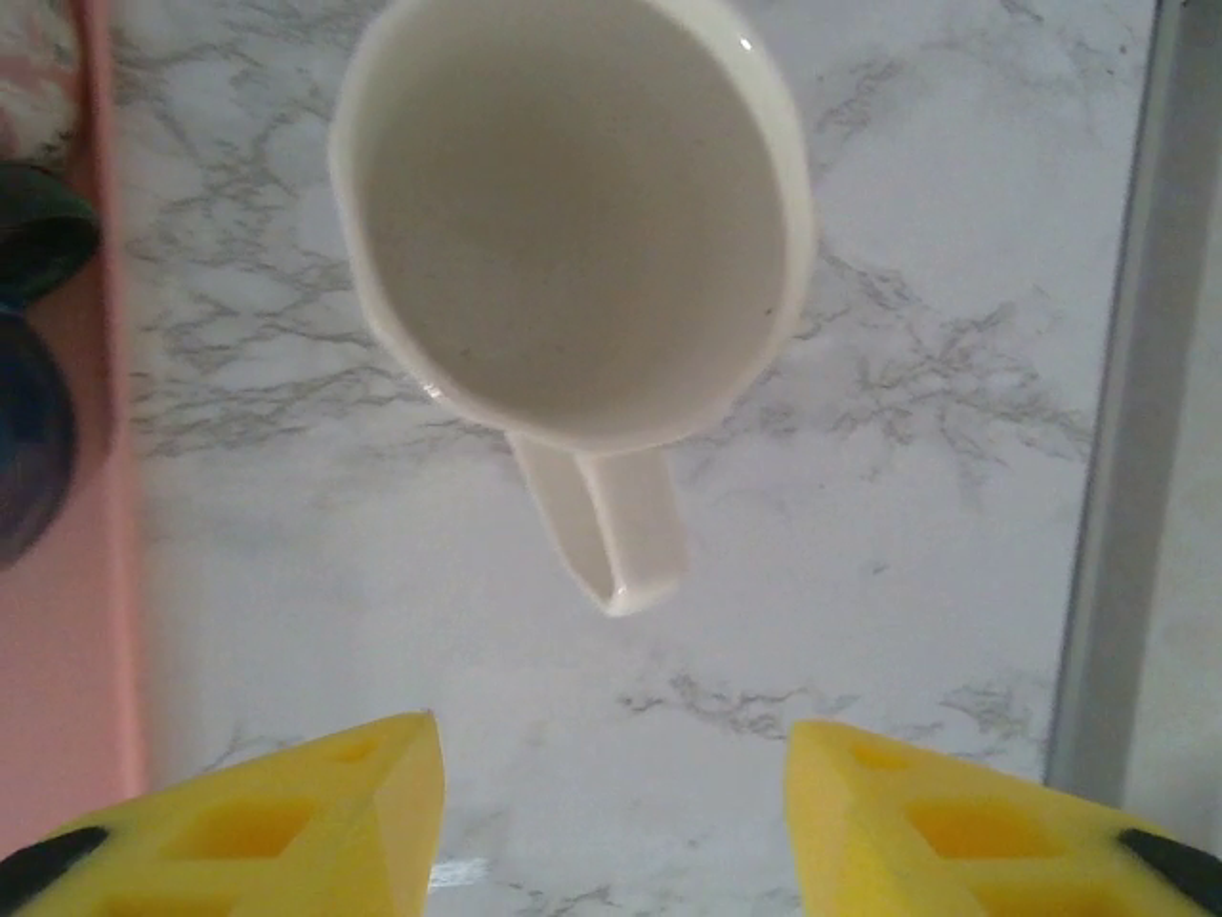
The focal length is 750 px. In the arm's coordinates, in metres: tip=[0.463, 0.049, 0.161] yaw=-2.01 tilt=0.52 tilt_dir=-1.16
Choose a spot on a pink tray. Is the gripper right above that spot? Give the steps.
Pink tray: at (69, 597)
Spot straight below the gripper: (447, 562)
Offset right in the image ≈ -0.099 m
Offset up in the image ≈ -0.003 m
Image right, in the arm's axes = (cos(yaw), sin(yaw)) = (cos(-2.01), sin(-2.01)) = (-0.425, -0.905)
Image up, in the arm's axes = (-sin(yaw), cos(yaw)) = (0.905, -0.425)
Move = offset right × image right + offset up × image up = -0.099 × (-0.425, -0.905) + (-0.003) × (0.905, -0.425) = (0.039, 0.091) m
Target = tip + move = (0.463, 0.049) + (0.039, 0.091) = (0.502, 0.140) m
Distance to move = √(0.039² + 0.091²) = 0.099 m
Lined up (within 0.02 m)? 0.099 ≥ 0.02, so no
